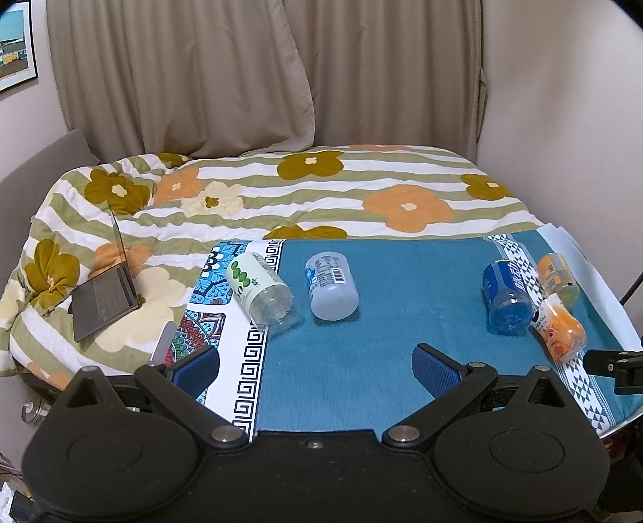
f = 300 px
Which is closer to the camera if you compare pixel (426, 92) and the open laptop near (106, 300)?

the open laptop near (106, 300)

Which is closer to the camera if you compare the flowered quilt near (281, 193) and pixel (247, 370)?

pixel (247, 370)

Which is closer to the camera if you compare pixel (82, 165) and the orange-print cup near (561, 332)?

the orange-print cup near (561, 332)

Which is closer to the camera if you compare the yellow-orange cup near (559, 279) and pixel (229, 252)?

the yellow-orange cup near (559, 279)

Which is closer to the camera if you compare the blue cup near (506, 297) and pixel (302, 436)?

pixel (302, 436)

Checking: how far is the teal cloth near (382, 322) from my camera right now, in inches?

about 15.1 in

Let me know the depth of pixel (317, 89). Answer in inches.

about 49.0 in

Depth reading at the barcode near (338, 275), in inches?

about 14.4 in

